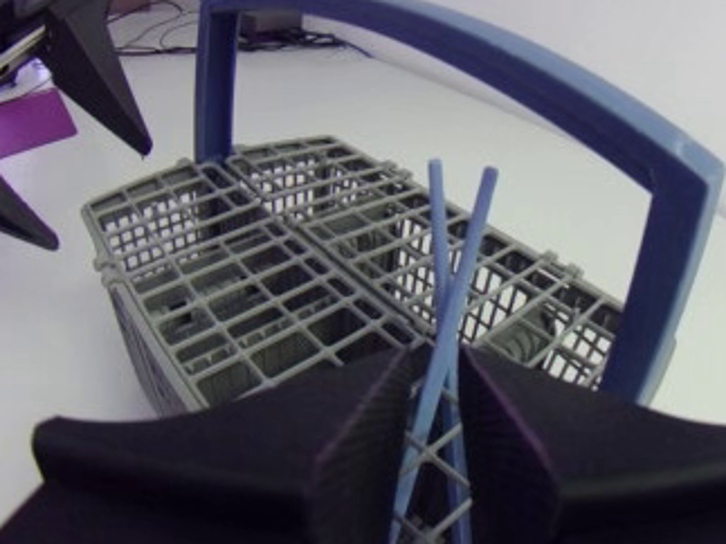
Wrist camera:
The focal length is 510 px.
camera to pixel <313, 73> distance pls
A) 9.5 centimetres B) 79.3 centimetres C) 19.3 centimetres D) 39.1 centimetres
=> B
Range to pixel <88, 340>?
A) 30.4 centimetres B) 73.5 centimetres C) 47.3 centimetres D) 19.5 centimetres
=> A
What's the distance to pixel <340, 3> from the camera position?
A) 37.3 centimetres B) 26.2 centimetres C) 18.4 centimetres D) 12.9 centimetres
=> D
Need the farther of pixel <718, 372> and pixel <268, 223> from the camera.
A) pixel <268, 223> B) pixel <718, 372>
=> B
